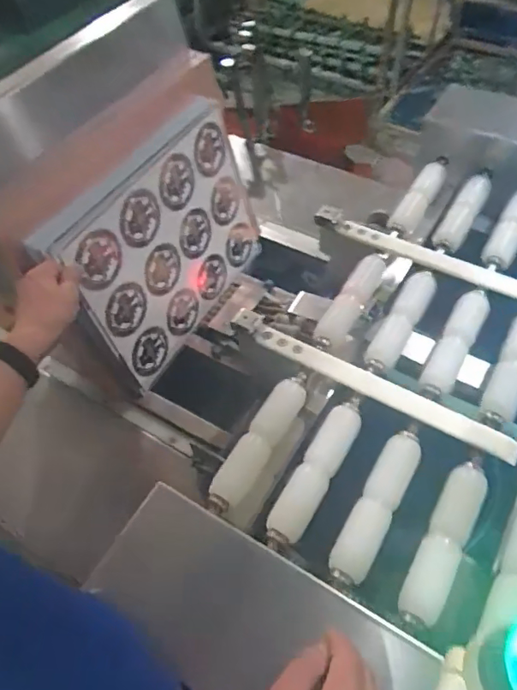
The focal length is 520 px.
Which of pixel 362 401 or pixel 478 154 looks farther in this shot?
pixel 478 154

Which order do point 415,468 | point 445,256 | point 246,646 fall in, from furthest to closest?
1. point 445,256
2. point 415,468
3. point 246,646

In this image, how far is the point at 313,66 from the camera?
2.508 m

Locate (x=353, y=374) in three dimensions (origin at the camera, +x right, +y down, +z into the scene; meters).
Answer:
(0.127, 0.039, 0.689)

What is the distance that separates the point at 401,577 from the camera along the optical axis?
0.553 m

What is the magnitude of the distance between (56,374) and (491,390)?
728 millimetres

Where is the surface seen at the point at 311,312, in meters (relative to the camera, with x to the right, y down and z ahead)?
(0.087, -0.053, 0.837)

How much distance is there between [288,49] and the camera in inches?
100.95

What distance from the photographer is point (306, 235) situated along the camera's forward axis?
111.2 cm

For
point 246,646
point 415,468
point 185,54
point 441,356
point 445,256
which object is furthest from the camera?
point 185,54

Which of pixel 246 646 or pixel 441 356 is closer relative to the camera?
pixel 246 646

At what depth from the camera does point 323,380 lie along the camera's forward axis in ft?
2.659

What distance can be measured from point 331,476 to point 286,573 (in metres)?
0.156

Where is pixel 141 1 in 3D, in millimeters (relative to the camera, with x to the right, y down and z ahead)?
(-188, -554, 834)

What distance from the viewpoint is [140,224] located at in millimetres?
777

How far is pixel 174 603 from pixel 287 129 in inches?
53.72

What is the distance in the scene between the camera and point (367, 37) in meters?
2.369

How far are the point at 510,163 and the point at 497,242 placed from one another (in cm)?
16.0

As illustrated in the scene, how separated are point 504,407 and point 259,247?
0.603 m

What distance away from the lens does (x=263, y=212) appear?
115.4 centimetres

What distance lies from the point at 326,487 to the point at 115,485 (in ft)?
1.511

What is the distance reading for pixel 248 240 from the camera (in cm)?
109.3

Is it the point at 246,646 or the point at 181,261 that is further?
the point at 181,261
